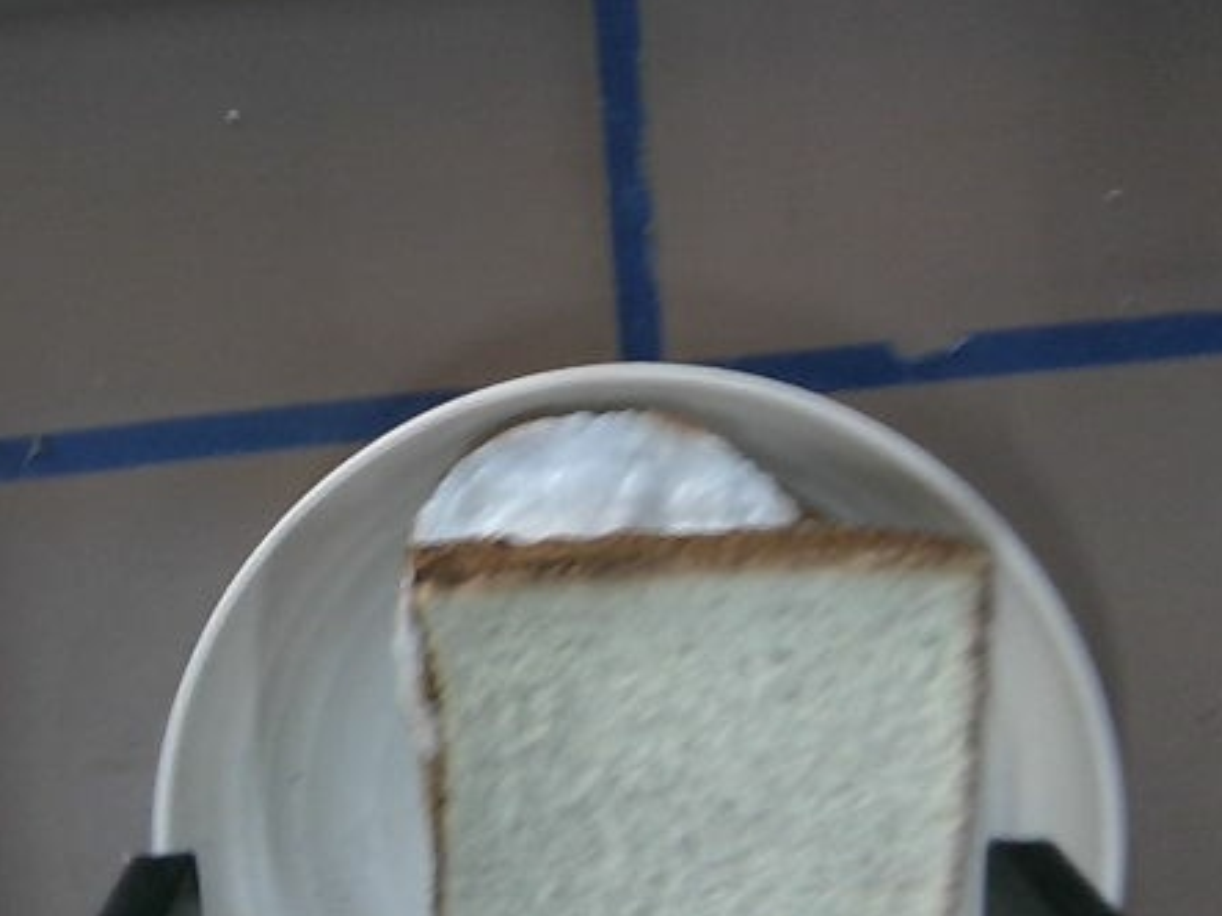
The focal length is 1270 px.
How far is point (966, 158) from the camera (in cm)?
27.6
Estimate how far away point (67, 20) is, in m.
0.287
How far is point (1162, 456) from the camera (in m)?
0.277
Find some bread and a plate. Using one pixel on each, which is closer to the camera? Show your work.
Bread: at (699, 757), depth ~ 24.2 cm
Plate: at (291, 782), depth ~ 28.5 cm
Depths: 24.2 < 28.5
Closer: bread
